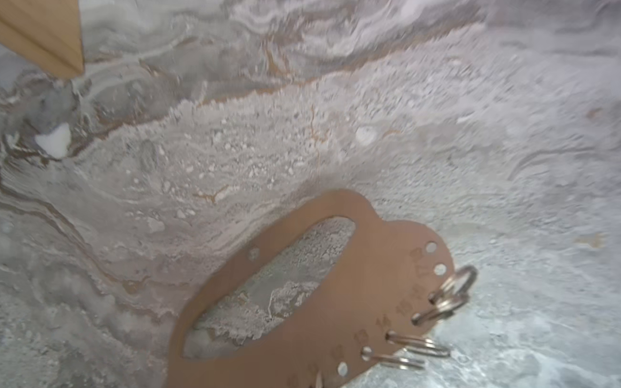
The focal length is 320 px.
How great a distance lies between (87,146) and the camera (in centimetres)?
18.9

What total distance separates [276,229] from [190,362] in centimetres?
8.1

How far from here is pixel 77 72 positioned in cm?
19.3

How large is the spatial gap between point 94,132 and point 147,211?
5.4 cm

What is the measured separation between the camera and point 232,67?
0.189 metres

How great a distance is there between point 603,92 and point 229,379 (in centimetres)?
24.0

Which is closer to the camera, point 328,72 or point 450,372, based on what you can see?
point 450,372

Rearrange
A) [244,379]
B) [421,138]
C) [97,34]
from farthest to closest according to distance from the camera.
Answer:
[97,34] → [421,138] → [244,379]

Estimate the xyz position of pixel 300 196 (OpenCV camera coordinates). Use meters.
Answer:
(-0.005, 0.002, 0.175)

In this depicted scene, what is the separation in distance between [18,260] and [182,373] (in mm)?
113

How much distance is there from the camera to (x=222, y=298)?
0.560 feet

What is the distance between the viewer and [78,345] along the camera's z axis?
0.173 m

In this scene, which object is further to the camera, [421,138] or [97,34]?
[97,34]

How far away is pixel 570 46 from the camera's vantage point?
0.576ft

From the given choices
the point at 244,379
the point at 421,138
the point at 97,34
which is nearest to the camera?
the point at 244,379

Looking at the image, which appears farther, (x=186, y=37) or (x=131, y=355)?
(x=186, y=37)

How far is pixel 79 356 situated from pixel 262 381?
0.348 ft

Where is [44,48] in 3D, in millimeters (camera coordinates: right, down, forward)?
(-134, -68, 171)

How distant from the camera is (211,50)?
0.192 m

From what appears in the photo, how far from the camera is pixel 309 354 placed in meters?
0.146

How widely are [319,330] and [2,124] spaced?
0.702 feet

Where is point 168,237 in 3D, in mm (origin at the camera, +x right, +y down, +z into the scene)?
(-78, 23, 178)

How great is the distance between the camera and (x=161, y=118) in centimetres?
18.8
